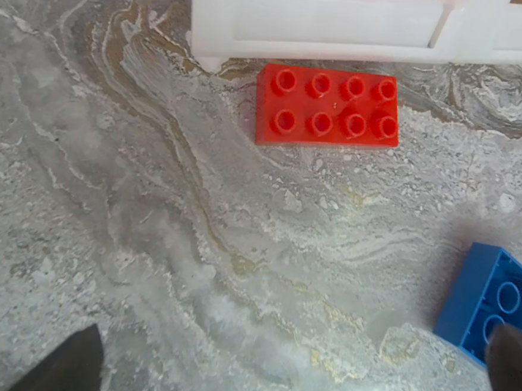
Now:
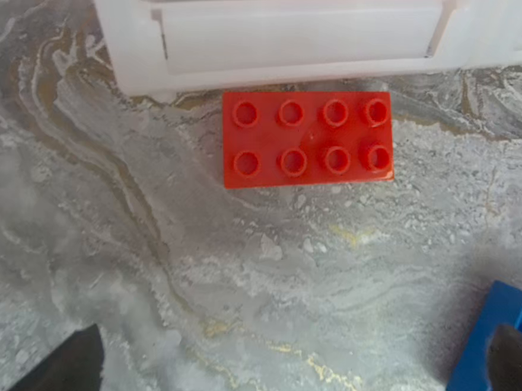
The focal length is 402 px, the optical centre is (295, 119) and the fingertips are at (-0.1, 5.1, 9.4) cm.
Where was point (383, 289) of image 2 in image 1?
[383, 244]
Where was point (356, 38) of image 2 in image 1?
[377, 26]
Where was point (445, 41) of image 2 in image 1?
[443, 36]
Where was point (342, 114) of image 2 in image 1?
[360, 89]
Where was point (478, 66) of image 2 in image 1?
[465, 61]
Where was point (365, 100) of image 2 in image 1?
[378, 80]
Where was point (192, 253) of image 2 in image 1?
[228, 200]
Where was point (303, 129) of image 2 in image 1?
[330, 98]
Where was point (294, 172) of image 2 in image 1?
[322, 131]
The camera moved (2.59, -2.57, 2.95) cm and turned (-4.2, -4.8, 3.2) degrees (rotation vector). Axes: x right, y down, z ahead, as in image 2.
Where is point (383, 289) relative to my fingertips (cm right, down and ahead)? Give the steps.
In image 1: (383, 244)
Lens distortion: small
Corrected for the turn = (383, 244) rotated by (4.2, 4.8, -3.2) degrees = (423, 209)
Disparity in y = 209 - 289 = -80 px
Pixels from centre = 209 - 119 = 90 px
Depth = (focal length × move down - pixels from centre × move ahead) / disparity = (402 × (-2.57) - 90 × 2.95) / (-80) = (-1033.14 - 265.5) / (-80) = -1298.64 / (-80) = 16.2 cm
Right of the camera ≈ 3.6 cm
Down from the camera ≈ 6.4 cm
From the fingertips = (right, down, depth) - fingertips = (3.6, 6.4, 16.2) - (-0.1, 5.1, 9.4) = (3.7, 1.3, 6.8) cm
Between the fingers? no
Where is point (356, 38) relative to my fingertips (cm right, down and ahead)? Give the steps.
In image 1: (377, 26)
Lens distortion: small
Corrected for the turn = (377, 26) rotated by (4.2, 4.8, -3.2) degrees = (408, -14)
Disparity in x = 408 - 356 = 52 px
Pixels from centre = 408 - 295 = 113 px
Depth = (focal length × move right - pixels from centre × move ahead) / disparity = (402 × 2.59 - 113 × 2.95) / 52 = (1041.18 - 333.35) / 52 = 707.83 / 52 = 13.6 cm
Right of the camera = (x - centre x) × depth / focal length = (356 - 295) × 13.6 / 402 = 2.1 cm
Down from the camera = (y - centre y) × depth / focal length = (38 - 119) × 13.6 / 402 = -2.7 cm
From the fingertips = (right, down, depth) - fingertips = (2.1, -2.7, 13.6) - (-0.1, 5.1, 9.4) = (2.2, -7.8, 4.2) cm
Between the fingers? no
